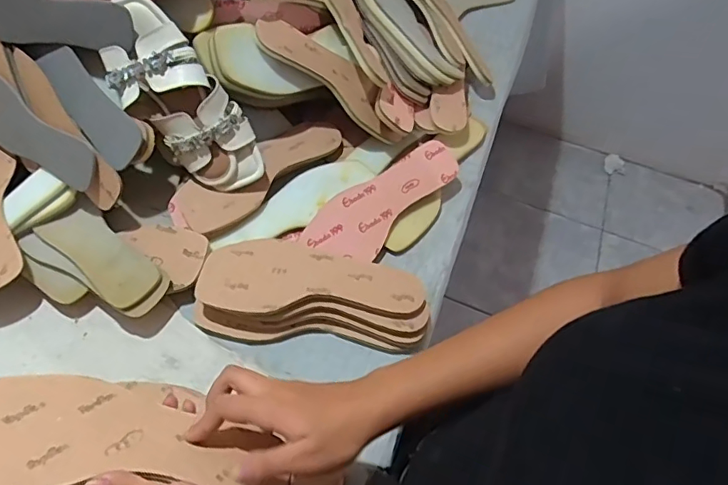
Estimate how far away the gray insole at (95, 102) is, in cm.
58.5
